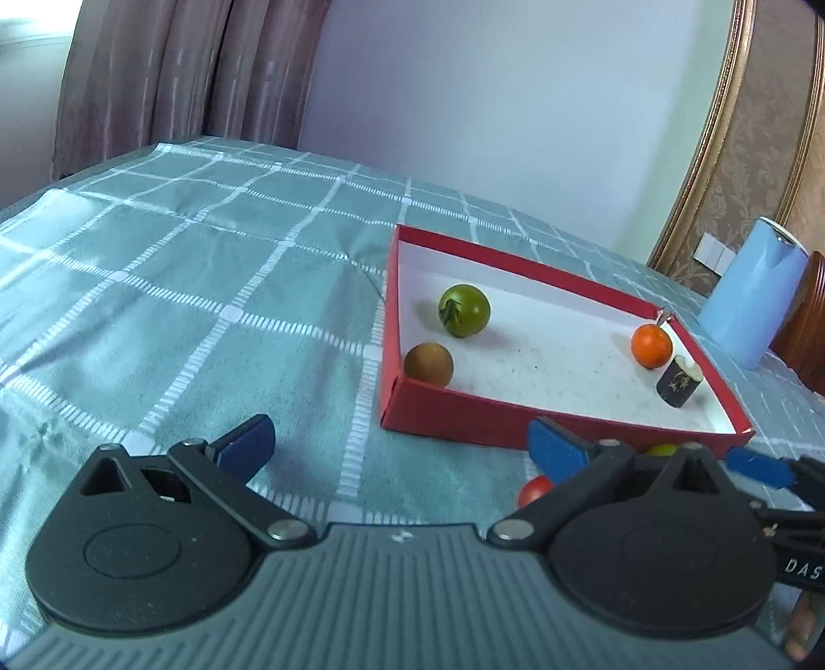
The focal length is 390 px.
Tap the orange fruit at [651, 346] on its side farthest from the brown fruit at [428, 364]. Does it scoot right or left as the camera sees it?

Left

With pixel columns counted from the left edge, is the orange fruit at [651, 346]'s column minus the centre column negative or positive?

Positive

